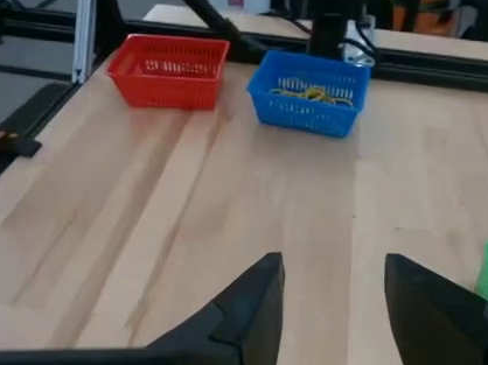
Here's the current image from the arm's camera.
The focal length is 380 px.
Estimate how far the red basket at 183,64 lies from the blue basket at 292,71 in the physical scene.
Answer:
approximately 0.172 m
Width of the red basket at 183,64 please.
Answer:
approximately 0.161 m
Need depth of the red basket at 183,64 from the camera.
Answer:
approximately 0.590 m
